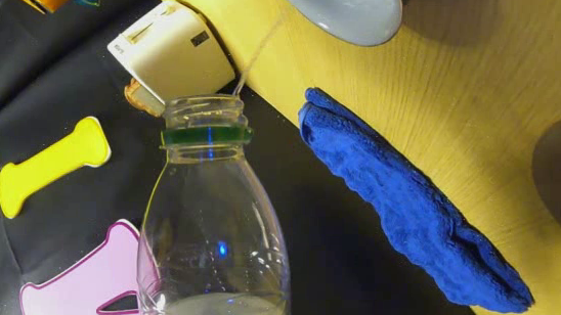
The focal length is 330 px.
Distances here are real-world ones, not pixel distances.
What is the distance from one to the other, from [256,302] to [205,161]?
0.189 ft

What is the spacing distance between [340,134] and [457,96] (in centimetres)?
19.7

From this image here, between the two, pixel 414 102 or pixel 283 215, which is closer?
pixel 414 102

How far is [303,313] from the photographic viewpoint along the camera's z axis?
379 millimetres

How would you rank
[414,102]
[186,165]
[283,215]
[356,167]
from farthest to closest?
1. [283,215]
2. [356,167]
3. [414,102]
4. [186,165]

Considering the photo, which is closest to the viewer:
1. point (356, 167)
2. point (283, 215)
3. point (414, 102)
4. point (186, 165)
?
point (186, 165)

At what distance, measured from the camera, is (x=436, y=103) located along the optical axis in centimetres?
18.2

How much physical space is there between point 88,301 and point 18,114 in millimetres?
499

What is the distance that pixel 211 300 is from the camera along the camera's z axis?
9.6cm

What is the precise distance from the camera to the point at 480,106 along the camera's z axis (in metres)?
0.146

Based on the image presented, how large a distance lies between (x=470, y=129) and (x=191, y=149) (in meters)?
0.154

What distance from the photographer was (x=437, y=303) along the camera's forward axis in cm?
37.4

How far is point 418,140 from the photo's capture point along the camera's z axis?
0.234 meters

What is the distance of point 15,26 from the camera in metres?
0.438

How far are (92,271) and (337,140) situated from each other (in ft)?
1.376

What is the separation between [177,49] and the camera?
476 mm

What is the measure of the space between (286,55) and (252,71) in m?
0.152

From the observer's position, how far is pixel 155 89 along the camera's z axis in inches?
19.82

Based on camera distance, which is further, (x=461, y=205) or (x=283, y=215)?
(x=283, y=215)

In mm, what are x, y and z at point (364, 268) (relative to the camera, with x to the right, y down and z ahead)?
(119, 162, 406)

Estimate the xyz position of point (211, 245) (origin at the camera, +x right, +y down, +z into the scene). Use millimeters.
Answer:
(-22, 32, 99)

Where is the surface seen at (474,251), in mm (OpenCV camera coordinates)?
(168, 79, 231)

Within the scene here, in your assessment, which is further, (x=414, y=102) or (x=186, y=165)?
(x=414, y=102)
